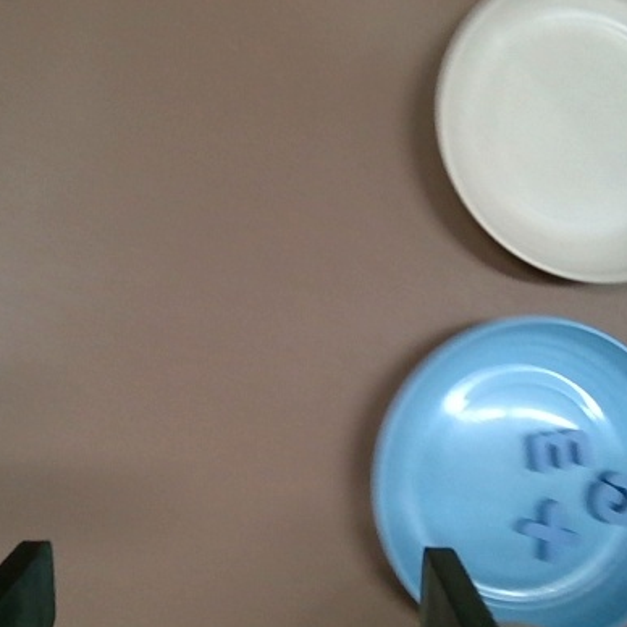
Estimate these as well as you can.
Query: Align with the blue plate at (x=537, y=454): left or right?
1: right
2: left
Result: 1
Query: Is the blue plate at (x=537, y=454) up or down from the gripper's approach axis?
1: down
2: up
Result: 1
